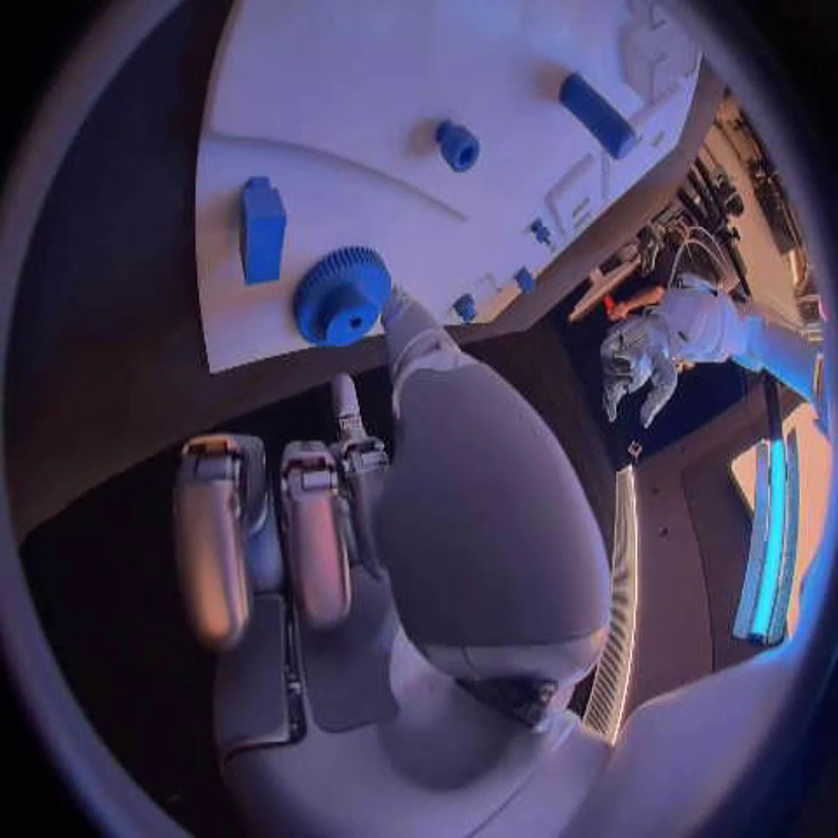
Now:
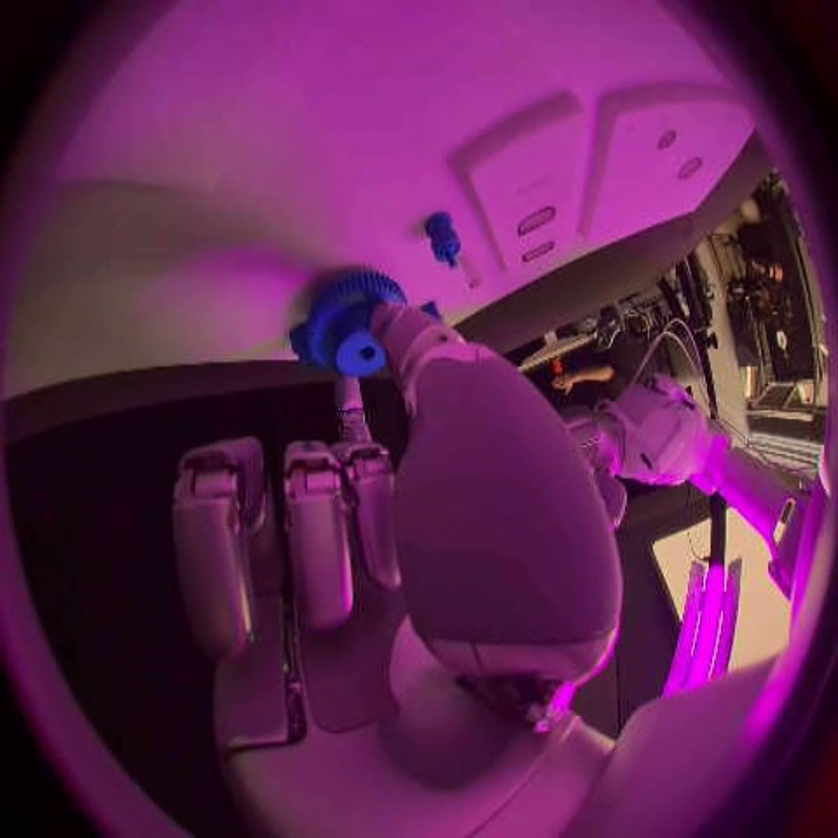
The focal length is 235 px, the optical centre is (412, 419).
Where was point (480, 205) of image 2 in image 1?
[556, 211]
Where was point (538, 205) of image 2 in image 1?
[580, 200]
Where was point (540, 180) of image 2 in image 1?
[580, 190]
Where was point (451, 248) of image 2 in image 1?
[546, 236]
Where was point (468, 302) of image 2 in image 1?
[542, 262]
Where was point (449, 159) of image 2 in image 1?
[544, 197]
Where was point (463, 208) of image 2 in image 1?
[547, 214]
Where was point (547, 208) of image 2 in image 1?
[584, 199]
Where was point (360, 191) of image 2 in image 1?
[513, 219]
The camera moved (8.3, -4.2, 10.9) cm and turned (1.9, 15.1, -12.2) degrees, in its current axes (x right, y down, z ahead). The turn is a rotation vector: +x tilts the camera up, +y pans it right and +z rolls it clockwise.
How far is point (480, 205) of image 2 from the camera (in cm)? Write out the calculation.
Same point in image 1: (556, 211)
Lens distortion: too large to triangulate
Depth by eye: about 8.8 cm
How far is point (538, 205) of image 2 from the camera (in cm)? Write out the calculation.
Same point in image 1: (580, 200)
Lens distortion: too large to triangulate
Depth by eye: about 9.1 cm
